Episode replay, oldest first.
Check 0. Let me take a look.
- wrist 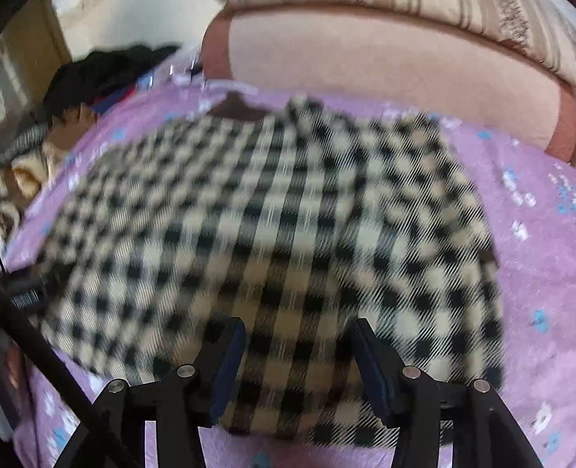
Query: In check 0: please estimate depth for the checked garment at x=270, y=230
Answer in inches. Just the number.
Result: 6.5
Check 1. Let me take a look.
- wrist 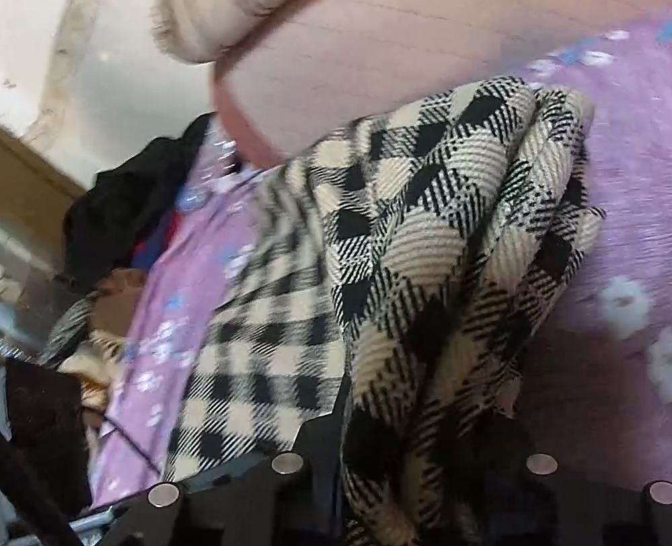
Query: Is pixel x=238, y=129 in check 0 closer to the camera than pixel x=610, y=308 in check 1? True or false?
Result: False
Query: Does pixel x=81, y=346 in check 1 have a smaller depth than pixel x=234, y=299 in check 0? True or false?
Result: False
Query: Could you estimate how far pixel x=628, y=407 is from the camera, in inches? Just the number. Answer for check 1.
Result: 4.5
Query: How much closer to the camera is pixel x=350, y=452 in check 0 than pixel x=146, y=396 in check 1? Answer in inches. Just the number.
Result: 15.3
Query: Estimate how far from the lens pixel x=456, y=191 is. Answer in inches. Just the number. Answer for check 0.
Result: 6.6
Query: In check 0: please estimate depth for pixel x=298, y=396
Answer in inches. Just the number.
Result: 4.7
